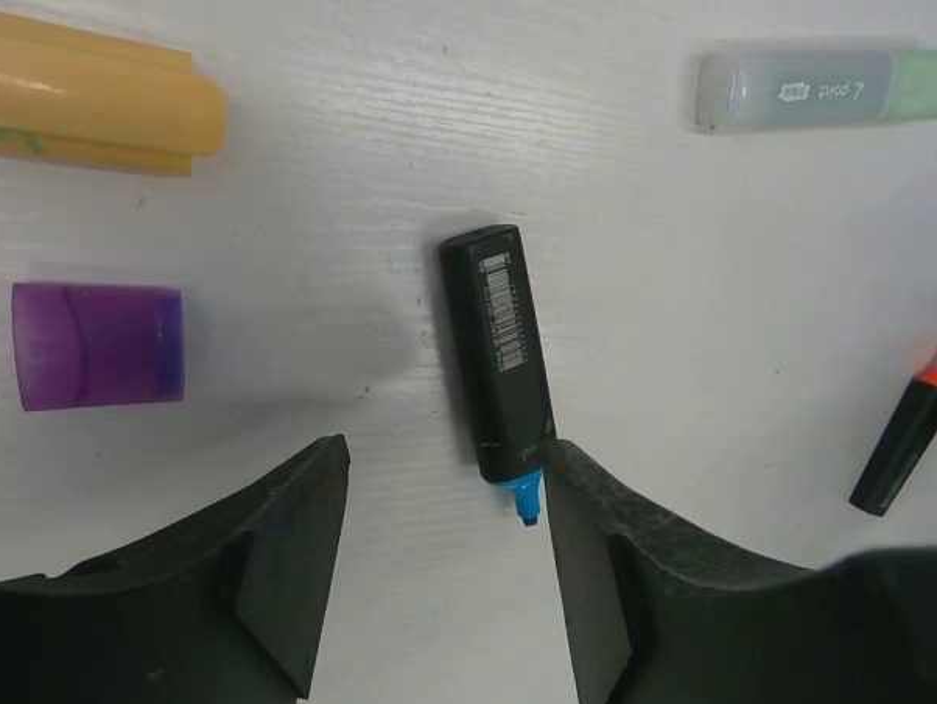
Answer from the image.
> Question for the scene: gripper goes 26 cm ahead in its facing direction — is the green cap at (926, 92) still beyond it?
no
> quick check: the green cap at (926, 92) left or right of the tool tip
The answer is right.
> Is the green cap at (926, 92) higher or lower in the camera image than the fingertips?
The green cap at (926, 92) is higher in the camera image.
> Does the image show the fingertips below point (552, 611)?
No.
